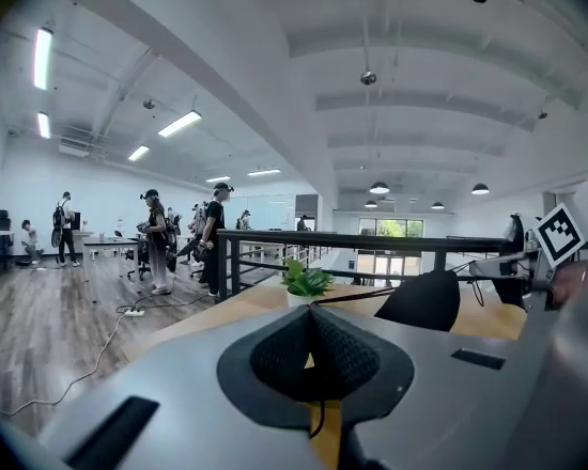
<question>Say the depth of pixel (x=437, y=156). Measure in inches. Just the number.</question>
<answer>137.9</answer>
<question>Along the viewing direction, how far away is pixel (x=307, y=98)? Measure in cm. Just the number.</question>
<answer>257.7</answer>
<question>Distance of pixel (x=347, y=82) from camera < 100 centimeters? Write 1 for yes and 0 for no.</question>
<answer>0</answer>
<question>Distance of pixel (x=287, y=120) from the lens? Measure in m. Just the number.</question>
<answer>1.997</answer>
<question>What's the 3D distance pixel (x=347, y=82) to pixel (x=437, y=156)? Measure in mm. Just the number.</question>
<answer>3636</answer>
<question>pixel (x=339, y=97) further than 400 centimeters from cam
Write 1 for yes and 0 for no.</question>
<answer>0</answer>
